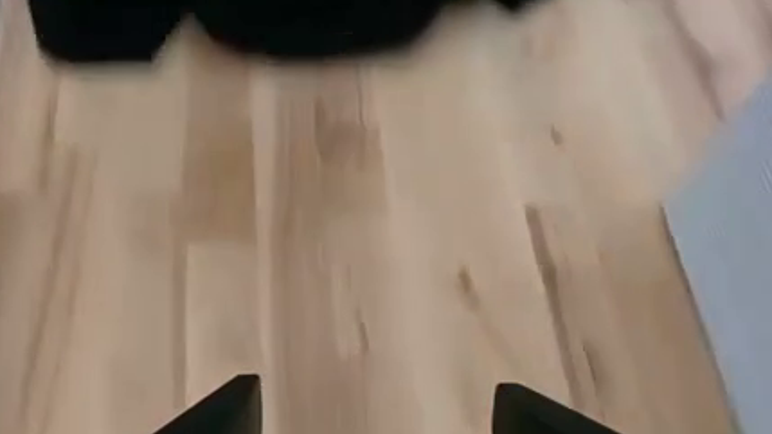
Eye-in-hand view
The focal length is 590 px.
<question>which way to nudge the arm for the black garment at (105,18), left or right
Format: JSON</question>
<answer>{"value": "left"}</answer>
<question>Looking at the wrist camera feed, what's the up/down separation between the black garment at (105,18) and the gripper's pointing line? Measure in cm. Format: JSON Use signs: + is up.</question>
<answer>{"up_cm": 10.1}</answer>
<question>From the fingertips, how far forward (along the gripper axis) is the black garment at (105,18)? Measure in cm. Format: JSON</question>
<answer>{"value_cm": 36.3}</answer>
